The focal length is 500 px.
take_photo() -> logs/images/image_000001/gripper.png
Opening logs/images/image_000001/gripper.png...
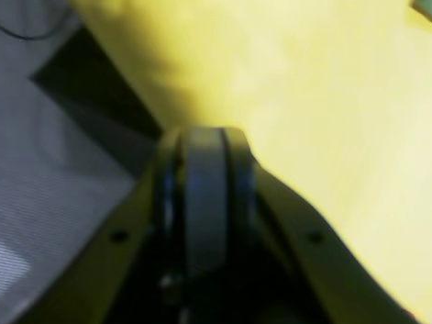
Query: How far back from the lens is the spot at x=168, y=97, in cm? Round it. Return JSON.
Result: {"result_cm": 19}
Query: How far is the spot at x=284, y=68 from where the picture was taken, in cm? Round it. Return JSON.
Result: {"result_cm": 21}
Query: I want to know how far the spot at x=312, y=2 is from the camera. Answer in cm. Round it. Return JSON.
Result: {"result_cm": 21}
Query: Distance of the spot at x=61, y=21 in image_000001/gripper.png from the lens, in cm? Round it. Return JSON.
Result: {"result_cm": 88}
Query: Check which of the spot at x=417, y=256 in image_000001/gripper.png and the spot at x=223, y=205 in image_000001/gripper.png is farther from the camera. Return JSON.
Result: {"result": "spot at x=417, y=256 in image_000001/gripper.png"}
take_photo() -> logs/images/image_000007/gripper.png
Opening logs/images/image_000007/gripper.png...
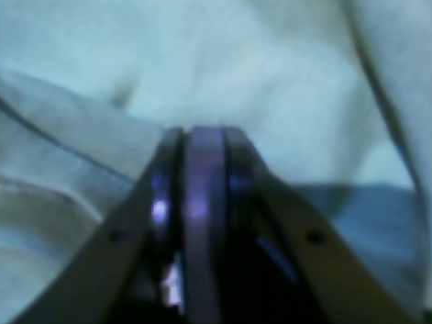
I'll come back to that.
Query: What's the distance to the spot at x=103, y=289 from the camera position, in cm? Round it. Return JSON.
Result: {"result_cm": 7}
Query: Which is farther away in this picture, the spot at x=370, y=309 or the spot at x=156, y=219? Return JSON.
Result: {"result": "spot at x=156, y=219"}
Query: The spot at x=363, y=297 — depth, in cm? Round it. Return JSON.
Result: {"result_cm": 7}
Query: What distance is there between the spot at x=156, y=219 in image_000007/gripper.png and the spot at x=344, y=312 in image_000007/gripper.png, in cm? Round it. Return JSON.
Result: {"result_cm": 4}
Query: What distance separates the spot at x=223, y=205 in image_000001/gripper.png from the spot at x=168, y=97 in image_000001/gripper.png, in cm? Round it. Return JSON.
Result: {"result_cm": 11}
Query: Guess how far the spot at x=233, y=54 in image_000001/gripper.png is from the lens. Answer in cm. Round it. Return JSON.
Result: {"result_cm": 19}
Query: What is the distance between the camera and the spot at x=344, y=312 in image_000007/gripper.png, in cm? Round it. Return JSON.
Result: {"result_cm": 7}
